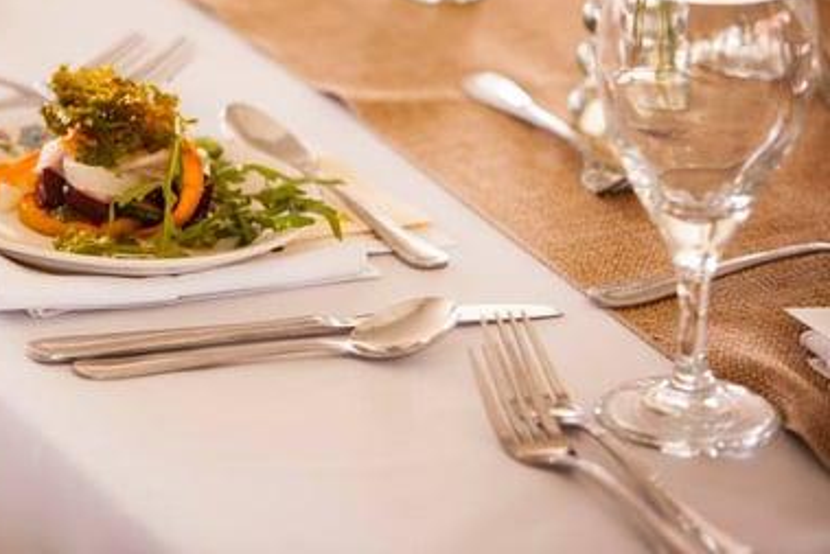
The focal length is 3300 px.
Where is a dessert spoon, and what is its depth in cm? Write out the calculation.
Location: (358, 344)
Edge pixels: (82, 375), (458, 318)
Size in the image = sqrt((458 - 82)^2 + (375 - 318)^2) = 380 px
Physical size ≈ 15.1 cm
Depth = focal length * physical size / size in the image = 3300 * 15.1 / 380 = 131.1 cm
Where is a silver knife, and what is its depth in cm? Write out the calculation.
Location: (241, 331)
Edge pixels: (27, 353), (557, 309)
Size in the image = sqrt((557 - 27)^2 + (353 - 309)^2) = 532 px
Physical size ≈ 20.9 cm
Depth = focal length * physical size / size in the image = 3300 * 20.9 / 532 = 129.6 cm
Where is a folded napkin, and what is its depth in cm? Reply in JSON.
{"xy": [77, 287], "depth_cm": 131.4}
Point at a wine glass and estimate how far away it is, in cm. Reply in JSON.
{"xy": [699, 145], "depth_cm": 118.9}
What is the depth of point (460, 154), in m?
1.52
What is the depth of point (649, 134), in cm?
119.5
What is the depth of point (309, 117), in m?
1.57
